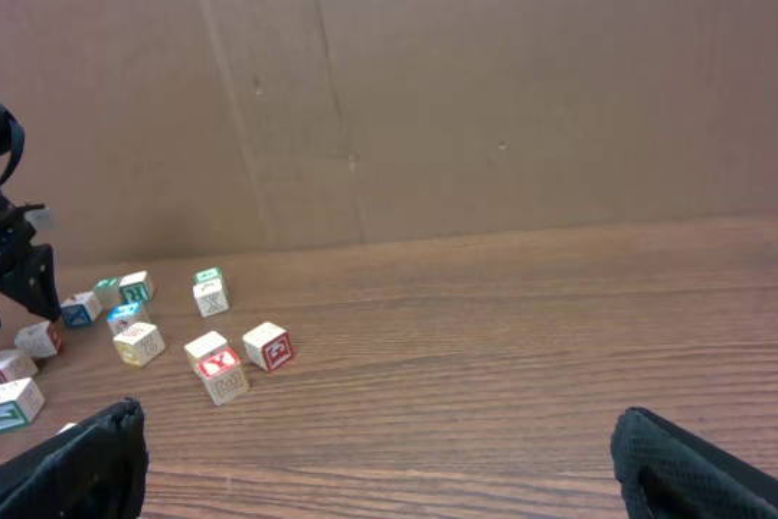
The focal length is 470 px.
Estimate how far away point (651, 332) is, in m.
0.387
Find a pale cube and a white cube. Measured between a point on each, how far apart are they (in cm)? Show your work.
Pale cube: at (268, 346), depth ≈ 41.3 cm
White cube: at (9, 410), depth ≈ 39.7 cm
Difference across the image ≈ 22.6 cm
Depth difference = 41.3 - 39.7 = 1.6 cm
Straight-line distance = sqrt(difference across the image^2 + depth difference^2) = sqrt(22.6^2 + 1.6^2) = 22.7 cm
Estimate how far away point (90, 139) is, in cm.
67.4
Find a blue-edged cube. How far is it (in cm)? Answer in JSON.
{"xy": [82, 307], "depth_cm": 55.2}
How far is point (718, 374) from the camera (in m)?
0.333
